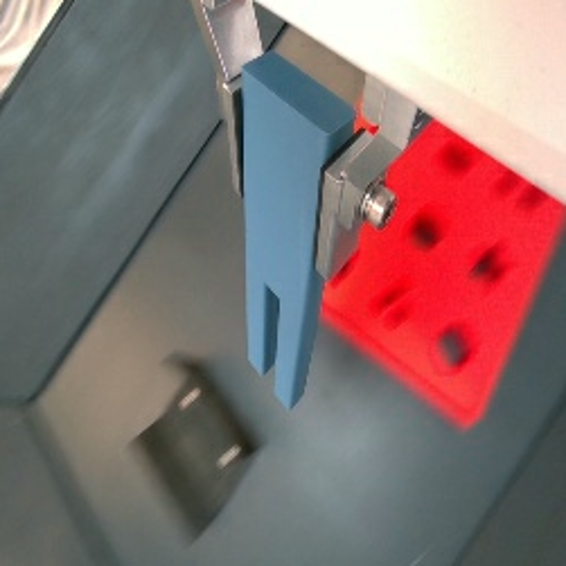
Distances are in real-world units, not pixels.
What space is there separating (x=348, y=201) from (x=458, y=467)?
0.357 meters

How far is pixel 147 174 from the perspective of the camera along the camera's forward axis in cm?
49.9

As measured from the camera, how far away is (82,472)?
0.480 metres

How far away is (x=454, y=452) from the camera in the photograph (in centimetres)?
37.8

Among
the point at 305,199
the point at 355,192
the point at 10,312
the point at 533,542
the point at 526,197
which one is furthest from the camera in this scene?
the point at 10,312

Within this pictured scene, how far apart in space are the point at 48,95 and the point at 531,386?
624 mm

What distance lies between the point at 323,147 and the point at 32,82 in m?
0.491

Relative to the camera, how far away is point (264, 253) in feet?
0.531

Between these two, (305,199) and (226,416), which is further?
(226,416)

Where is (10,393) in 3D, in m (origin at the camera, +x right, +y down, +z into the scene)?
(-0.402, 0.122, 0.506)

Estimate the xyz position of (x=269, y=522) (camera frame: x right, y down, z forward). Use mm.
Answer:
(-16, 211, 411)

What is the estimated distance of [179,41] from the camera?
0.478 meters

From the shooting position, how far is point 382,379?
16.07 inches

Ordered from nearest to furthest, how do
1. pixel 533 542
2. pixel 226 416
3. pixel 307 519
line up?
pixel 533 542
pixel 307 519
pixel 226 416

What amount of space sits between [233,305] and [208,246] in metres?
0.075

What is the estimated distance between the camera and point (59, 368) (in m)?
0.518

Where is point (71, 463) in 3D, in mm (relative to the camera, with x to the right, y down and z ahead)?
(-300, 191, 487)

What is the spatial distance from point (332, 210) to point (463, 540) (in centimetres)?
37.1

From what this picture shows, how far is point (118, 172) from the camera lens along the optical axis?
486 millimetres

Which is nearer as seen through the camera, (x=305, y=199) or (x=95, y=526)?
(x=305, y=199)

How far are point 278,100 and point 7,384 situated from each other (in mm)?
581

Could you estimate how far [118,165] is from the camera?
485 mm

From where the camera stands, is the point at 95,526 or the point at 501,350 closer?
the point at 501,350
